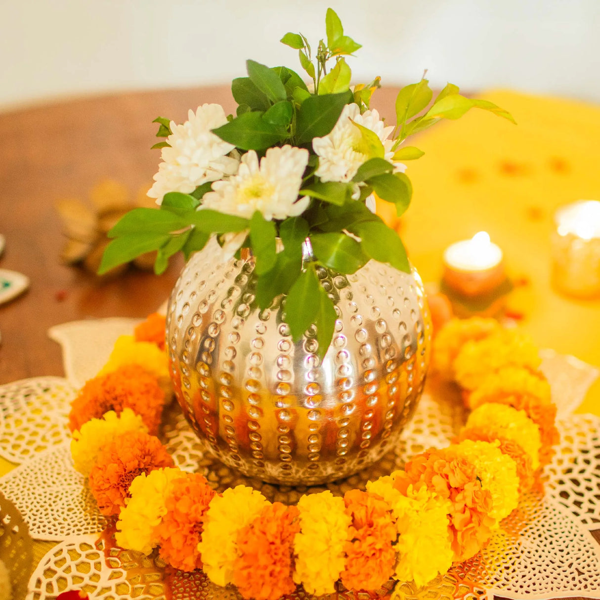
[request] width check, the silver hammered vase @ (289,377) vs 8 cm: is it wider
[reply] Yes.
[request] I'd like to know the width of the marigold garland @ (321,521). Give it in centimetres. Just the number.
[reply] 24.9
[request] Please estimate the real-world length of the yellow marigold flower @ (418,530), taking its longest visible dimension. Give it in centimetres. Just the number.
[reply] 5.8
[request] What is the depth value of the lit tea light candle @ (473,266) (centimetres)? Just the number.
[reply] 75.3
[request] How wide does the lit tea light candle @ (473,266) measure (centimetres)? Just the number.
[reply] 4.8
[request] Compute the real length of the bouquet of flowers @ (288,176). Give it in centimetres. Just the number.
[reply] 19.7
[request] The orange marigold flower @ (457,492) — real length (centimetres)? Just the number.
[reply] 5.9
